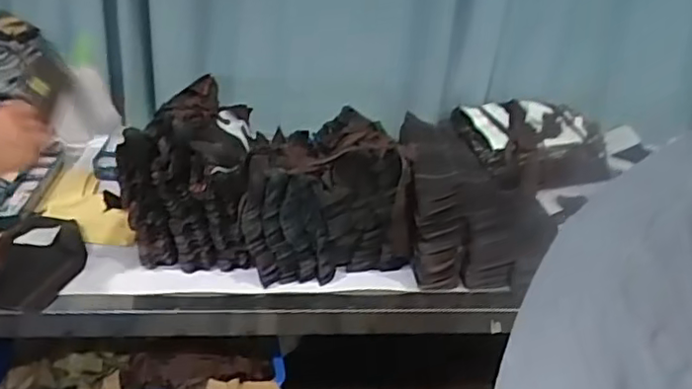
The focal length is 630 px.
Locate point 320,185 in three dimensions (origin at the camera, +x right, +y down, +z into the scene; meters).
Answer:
(-0.040, -0.015, 1.006)

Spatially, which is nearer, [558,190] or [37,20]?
[558,190]

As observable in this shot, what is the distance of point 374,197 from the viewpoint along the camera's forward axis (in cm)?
102.9

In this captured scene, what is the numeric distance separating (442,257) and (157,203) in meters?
0.463

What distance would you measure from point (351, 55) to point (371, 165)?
0.779 meters

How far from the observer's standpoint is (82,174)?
1.300 metres

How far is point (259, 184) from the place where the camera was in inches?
38.05

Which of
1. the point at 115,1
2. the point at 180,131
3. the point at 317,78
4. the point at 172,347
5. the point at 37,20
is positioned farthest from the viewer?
the point at 37,20

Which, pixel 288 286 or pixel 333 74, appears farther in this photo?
pixel 333 74

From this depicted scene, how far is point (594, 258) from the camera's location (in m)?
0.206

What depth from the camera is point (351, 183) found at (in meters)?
1.026

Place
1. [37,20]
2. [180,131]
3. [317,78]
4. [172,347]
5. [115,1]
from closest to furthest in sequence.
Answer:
[180,131]
[172,347]
[115,1]
[317,78]
[37,20]

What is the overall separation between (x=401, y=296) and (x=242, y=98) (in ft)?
2.427

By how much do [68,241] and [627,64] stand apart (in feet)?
4.818

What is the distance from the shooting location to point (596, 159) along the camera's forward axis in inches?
57.15

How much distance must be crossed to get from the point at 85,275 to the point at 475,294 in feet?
2.089

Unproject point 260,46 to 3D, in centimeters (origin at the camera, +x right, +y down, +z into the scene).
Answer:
(-19.0, -32.8, 139.3)

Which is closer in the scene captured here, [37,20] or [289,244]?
[289,244]

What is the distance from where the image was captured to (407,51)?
1890mm

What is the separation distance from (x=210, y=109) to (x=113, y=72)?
1.978 ft

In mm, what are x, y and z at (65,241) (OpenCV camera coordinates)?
(-476, 80, 1064)

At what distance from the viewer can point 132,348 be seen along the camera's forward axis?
1099mm

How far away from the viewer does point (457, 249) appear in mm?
1022
